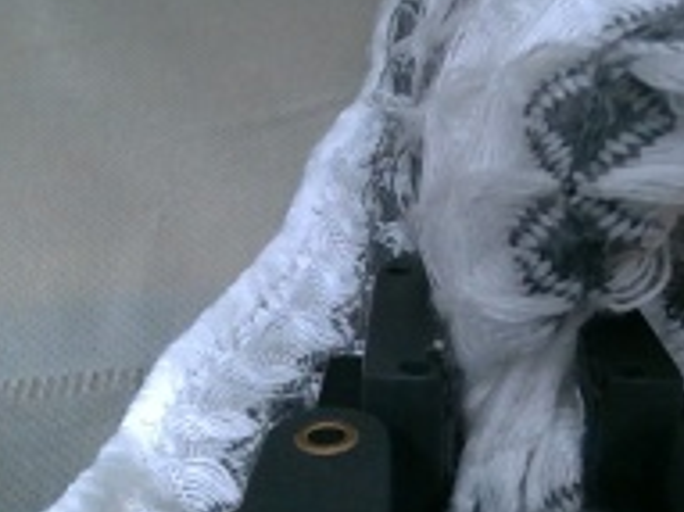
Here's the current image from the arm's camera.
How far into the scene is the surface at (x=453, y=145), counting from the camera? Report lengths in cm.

Roughly 8.5 cm.

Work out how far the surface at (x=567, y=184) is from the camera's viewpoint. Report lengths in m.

Roughly 0.073 m.

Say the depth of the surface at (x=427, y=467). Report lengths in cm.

Roughly 7.9 cm.

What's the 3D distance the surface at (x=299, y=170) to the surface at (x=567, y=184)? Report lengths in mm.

Roughly 76 mm.

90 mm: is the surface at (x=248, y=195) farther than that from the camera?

Yes.

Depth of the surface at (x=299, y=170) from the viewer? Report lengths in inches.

Roughly 5.6 in.

